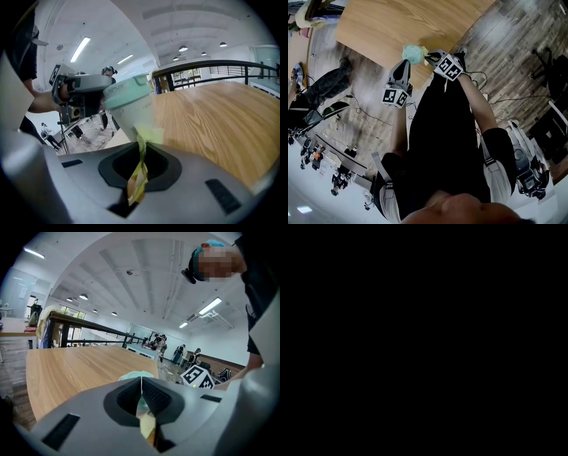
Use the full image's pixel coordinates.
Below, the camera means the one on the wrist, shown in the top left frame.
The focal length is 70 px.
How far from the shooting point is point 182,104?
357 millimetres

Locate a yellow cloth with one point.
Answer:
(139,175)

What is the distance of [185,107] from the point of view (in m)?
0.317

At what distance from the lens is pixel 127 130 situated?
10.9 cm

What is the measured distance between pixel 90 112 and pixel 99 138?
2043mm

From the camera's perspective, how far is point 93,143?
1.494m

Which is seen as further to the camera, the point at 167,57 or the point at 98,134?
the point at 167,57

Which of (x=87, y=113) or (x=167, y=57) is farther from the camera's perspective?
(x=167, y=57)

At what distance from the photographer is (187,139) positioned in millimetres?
164

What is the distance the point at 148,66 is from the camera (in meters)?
4.556

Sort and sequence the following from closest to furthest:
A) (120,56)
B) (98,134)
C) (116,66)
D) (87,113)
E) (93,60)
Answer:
(87,113)
(98,134)
(93,60)
(120,56)
(116,66)

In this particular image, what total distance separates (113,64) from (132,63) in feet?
5.226

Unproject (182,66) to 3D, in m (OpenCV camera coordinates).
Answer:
(0.440, -0.480, 0.598)

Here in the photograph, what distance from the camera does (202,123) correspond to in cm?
18.8

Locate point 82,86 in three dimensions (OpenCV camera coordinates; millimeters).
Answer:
(-110, -44, 94)

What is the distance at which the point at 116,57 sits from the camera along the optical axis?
13.081ft

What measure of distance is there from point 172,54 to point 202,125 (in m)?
6.752

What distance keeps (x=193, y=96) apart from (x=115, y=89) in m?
0.503
